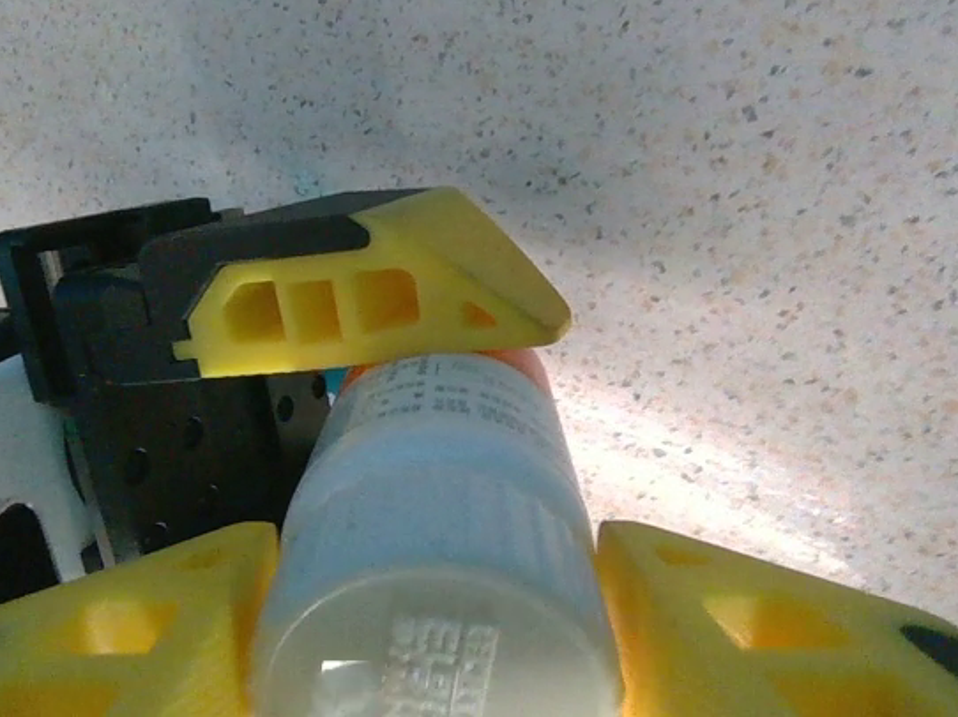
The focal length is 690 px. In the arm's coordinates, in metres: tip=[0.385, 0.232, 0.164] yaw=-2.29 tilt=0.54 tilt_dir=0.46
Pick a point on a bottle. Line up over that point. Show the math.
Bottle: at (433, 592)
Where the gripper would land: (437, 557)
Offset right in the image ≈ 0.011 m
Offset up in the image ≈ 0.011 m (measured parallel to the ground, though from here the point appears below the landing spot)
Image right, in the arm's axes = (cos(yaw), sin(yaw)) = (cos(-2.29), sin(-2.29)) = (-0.659, -0.752)
Image up, in the arm's axes = (-sin(yaw), cos(yaw)) = (0.752, -0.659)
Move = offset right * image right + offset up * image up = 0.011 * (-0.659, -0.752) + 0.011 * (0.752, -0.659) = (0.001, -0.016) m
New position = tip + move = (0.385, 0.232) + (0.001, -0.016) = (0.386, 0.216) m
Length of the move = sqrt(0.001^2 + (-0.016)^2) = 0.016 m
Lined up before the move (within 0.02 m)? 0.016 < 0.02, so yes
